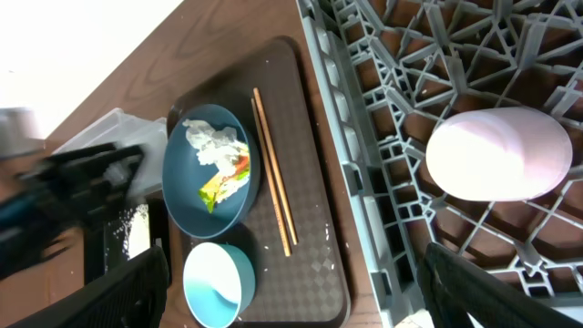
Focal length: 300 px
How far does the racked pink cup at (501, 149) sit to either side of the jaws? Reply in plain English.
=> Centering the tool tip on the racked pink cup at (501, 149) calls for a sideways translation of 123 mm right.
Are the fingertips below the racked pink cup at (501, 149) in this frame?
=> Yep.
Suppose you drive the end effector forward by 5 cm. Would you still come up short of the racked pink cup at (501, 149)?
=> yep
